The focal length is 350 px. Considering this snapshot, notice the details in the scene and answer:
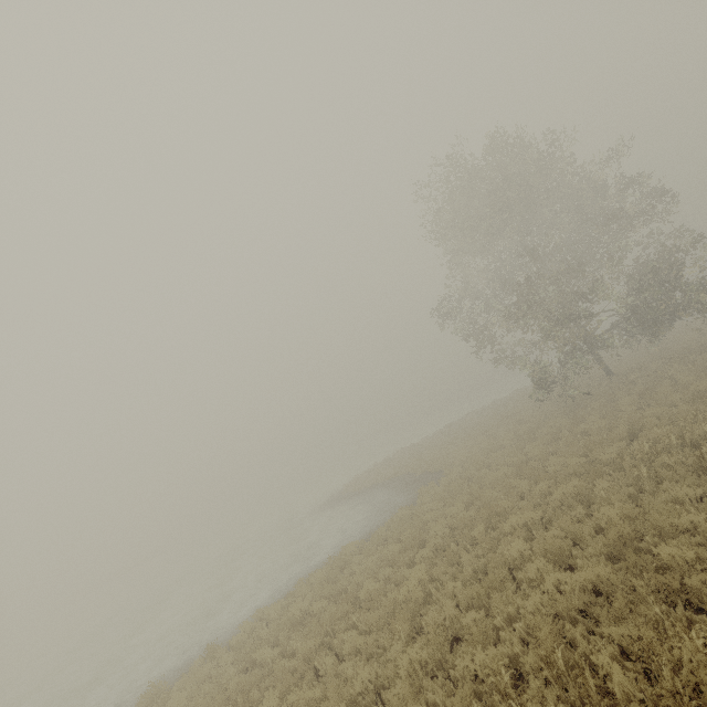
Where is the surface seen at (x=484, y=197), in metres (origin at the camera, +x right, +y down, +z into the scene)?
(8.45, -10.09, 22.83)

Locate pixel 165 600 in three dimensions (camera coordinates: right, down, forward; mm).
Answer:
(-13553, 17767, 25438)

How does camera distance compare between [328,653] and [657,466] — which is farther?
[657,466]

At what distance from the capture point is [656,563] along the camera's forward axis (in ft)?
21.6

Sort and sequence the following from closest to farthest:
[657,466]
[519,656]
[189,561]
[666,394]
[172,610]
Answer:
[519,656] < [657,466] < [666,394] < [172,610] < [189,561]

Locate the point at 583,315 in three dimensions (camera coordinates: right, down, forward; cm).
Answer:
(1226, -203, 1881)

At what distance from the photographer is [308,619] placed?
10.7m

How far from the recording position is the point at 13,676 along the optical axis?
2520cm

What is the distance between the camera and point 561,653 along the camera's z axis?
5711 millimetres

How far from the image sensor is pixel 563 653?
549cm

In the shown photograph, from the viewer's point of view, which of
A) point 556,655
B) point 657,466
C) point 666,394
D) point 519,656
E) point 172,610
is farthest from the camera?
point 172,610

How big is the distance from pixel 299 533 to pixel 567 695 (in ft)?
76.0

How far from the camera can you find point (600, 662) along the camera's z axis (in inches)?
201

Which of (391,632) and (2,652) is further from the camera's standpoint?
(2,652)

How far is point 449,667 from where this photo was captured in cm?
675

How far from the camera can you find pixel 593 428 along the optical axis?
14.9m

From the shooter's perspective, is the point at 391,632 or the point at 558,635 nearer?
the point at 558,635

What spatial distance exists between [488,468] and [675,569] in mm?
11618

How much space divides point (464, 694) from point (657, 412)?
13.3 metres

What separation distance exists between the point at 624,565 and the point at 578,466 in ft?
20.0
